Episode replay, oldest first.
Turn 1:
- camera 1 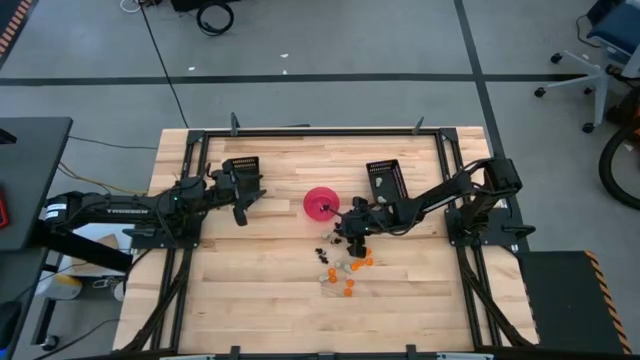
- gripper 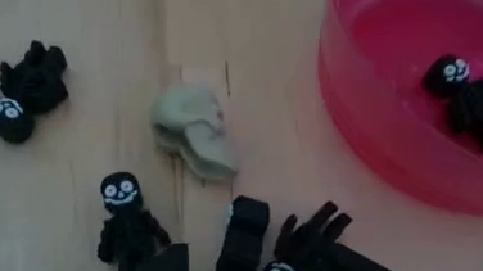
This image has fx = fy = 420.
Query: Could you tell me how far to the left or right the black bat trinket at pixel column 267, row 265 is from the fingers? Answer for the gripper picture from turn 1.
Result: 0.5 cm to the right
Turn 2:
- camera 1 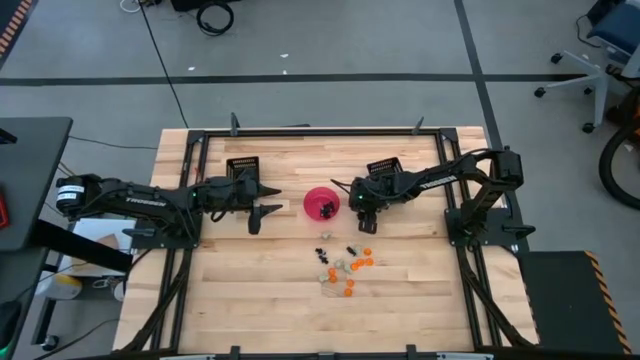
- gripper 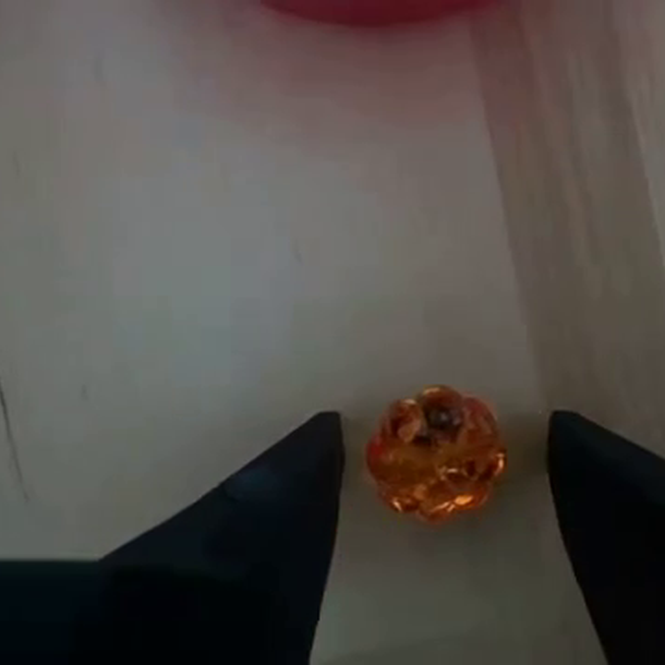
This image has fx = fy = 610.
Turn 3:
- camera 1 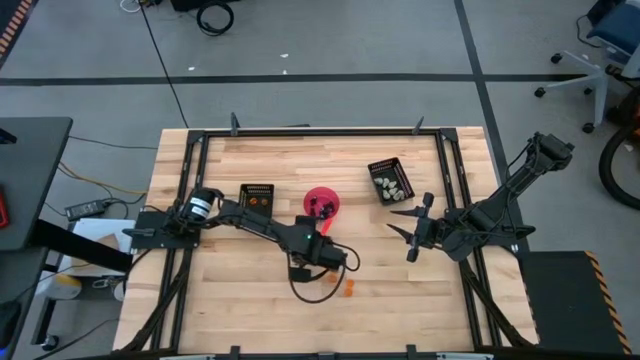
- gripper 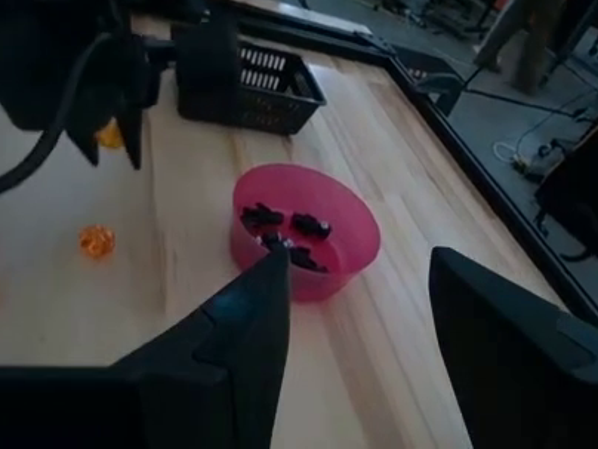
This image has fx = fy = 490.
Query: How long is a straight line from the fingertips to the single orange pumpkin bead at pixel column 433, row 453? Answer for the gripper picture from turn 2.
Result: 0.7 cm
